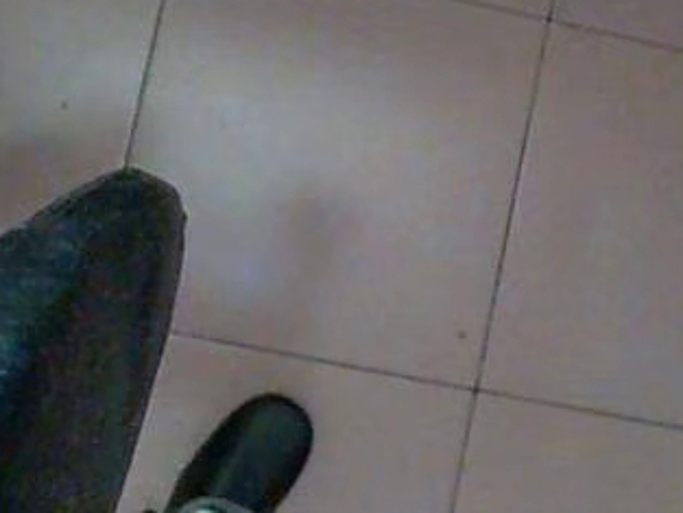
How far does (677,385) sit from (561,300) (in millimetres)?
118

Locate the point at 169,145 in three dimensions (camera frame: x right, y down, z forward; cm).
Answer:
(-13.4, -8.8, 68.5)

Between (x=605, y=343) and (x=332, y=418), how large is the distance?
22.7cm

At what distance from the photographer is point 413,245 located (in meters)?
0.70

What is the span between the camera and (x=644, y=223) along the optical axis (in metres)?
0.71

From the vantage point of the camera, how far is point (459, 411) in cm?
70.9

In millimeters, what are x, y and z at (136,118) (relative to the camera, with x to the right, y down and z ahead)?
(-159, -107, 681)

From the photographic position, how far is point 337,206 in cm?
69.6

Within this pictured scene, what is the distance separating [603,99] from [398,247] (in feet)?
0.68

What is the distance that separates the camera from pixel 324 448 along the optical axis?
709 millimetres

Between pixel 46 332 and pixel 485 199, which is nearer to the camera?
pixel 46 332

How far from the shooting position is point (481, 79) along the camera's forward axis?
0.69 metres

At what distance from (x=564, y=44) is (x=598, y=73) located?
0.04 m

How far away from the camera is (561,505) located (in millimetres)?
719

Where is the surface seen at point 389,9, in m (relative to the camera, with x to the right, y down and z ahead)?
(0.039, -0.198, 0.687)

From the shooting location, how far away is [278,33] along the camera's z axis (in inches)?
26.89

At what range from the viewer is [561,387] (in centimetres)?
71.2

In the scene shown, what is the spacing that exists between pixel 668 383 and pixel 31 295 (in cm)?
71.4

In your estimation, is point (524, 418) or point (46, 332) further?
point (524, 418)

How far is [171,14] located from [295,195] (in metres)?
0.17
